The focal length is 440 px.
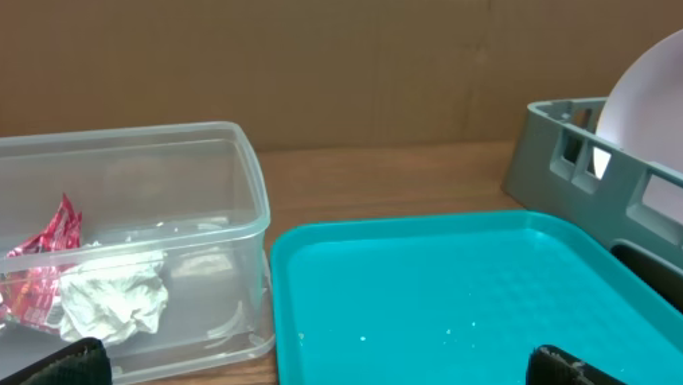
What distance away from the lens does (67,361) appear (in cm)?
7.7

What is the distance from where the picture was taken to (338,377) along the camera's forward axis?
0.28 metres

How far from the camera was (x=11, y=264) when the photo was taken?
0.23 metres

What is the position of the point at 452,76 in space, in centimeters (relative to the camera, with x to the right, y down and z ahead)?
(15.3, -16.1, 62.2)

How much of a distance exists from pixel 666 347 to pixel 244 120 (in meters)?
0.51

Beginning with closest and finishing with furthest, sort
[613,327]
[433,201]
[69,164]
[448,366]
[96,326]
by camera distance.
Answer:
[96,326] → [448,366] → [613,327] → [69,164] → [433,201]

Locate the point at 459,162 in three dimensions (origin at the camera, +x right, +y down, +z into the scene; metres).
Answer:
(0.160, -0.041, 0.610)

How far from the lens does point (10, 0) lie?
485 millimetres

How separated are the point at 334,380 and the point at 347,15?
0.44 m

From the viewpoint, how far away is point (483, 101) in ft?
2.13

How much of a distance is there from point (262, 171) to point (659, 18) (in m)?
0.59

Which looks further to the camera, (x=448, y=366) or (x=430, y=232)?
(x=430, y=232)

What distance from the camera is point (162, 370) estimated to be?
275mm

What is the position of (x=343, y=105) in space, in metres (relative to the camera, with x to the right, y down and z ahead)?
(0.002, -0.120, 0.612)

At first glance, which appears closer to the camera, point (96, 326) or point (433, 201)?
point (96, 326)

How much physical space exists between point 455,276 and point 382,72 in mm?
323

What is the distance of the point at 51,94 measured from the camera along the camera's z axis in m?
0.54

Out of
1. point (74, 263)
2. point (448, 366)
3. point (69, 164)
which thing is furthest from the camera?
point (69, 164)

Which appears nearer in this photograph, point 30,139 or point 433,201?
point 30,139

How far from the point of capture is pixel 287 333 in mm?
308

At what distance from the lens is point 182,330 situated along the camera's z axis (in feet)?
0.90

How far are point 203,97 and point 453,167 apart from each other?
1.130 feet

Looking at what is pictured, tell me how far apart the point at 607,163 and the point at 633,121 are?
51mm
